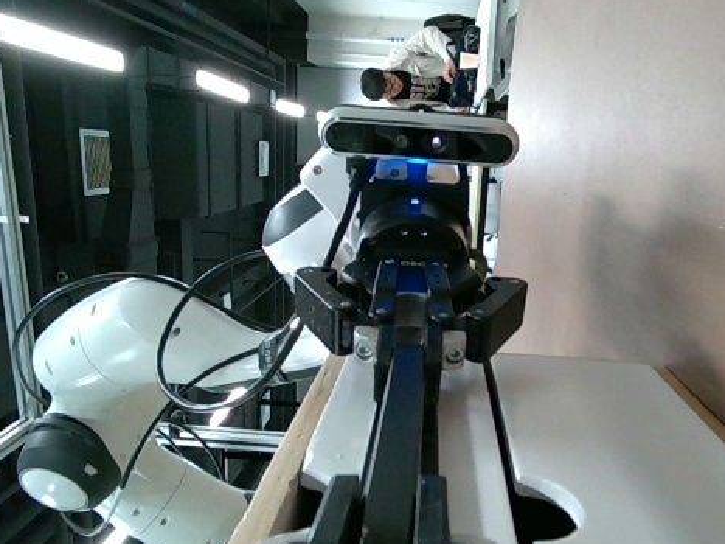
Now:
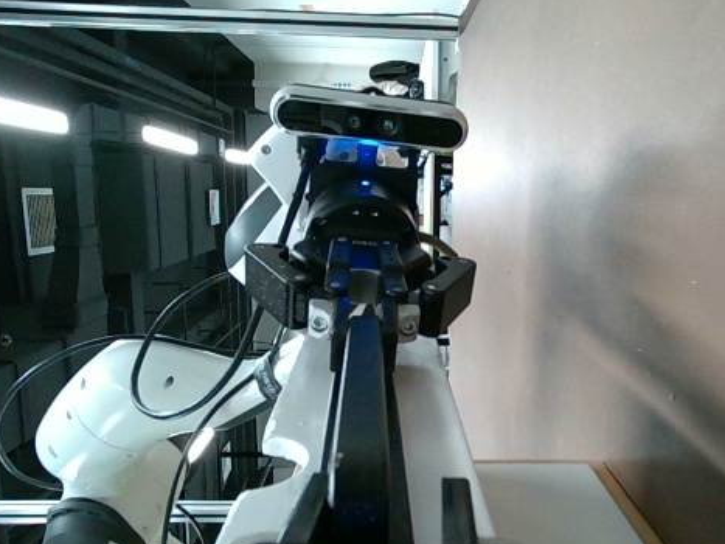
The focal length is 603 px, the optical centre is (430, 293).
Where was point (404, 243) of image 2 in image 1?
moved
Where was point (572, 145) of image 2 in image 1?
[648, 24]
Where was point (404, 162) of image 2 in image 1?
moved
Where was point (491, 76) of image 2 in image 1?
out of view
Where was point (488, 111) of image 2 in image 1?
[550, 28]
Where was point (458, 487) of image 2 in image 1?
on the gripper
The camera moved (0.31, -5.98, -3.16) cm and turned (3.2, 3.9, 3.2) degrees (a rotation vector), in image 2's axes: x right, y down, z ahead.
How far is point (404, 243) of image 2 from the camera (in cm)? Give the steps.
In image 1: it moved, so can't triangulate
Depth by eye ≈ 30.6 cm
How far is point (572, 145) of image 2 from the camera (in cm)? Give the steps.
In image 1: (648, 24)
Lens distortion: small
Corrected for the turn = (648, 24) rotated by (-3.2, -3.9, -3.2) degrees = (585, 58)
Shift in y = 58 − 145 = -87 px
Pixels from centre = 58 − 293 = -235 px
Depth = (focal length × move down − pixels from centre × move ahead) ÷ shift = (603 × (-5.98) − (-235) × (-3.16)) ÷ (-87) = (-3605.94 − 742.6) ÷ (-87) = -4348.54 ÷ (-87) = 50.0 cm
